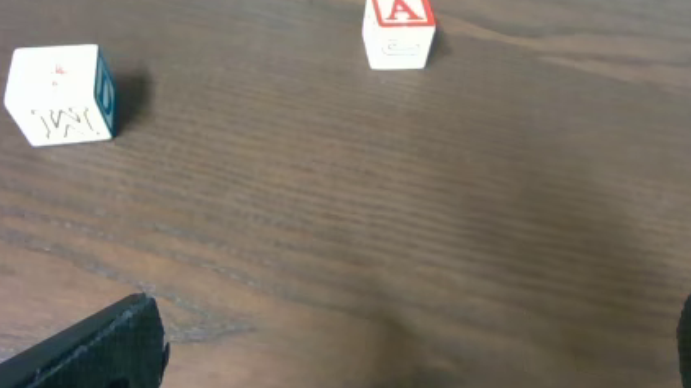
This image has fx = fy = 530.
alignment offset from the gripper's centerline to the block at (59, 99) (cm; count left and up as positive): (13.6, 0.1)
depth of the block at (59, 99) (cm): 20.2
